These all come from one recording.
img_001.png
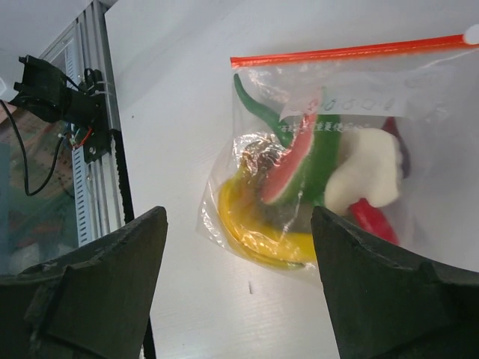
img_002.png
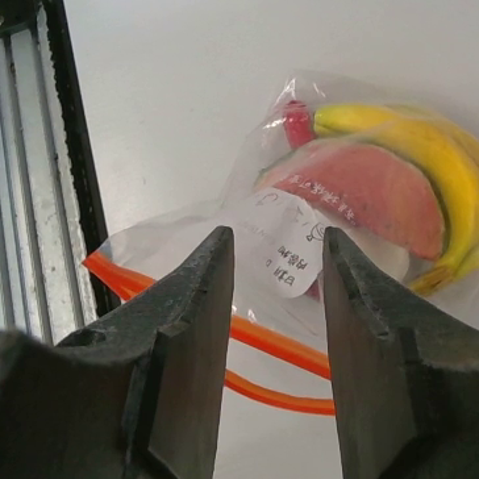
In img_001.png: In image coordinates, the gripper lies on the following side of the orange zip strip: left.
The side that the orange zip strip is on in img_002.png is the left.
